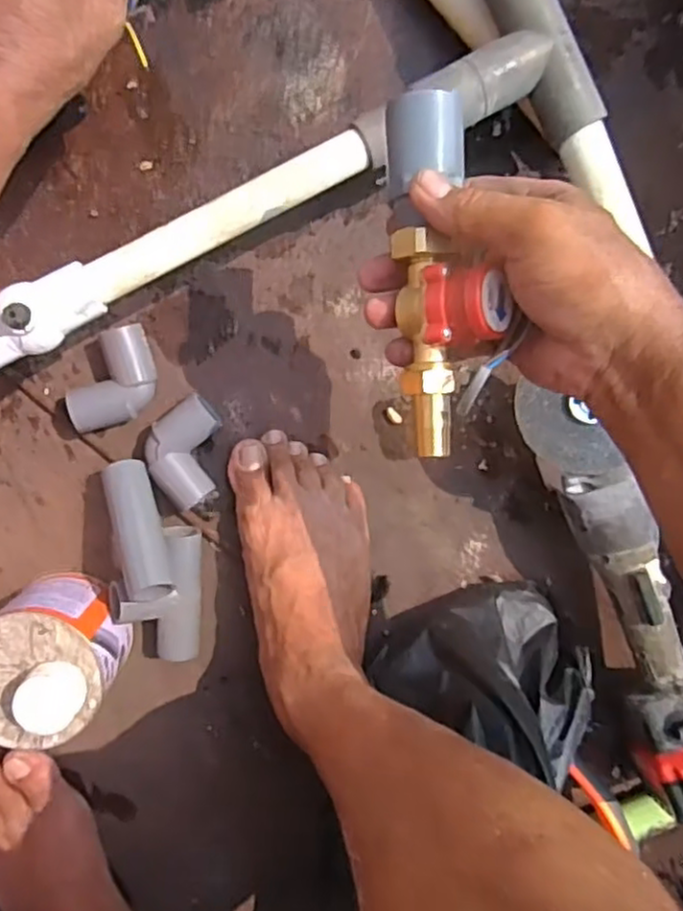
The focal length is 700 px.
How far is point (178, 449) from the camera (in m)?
0.520
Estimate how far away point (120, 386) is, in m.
0.503
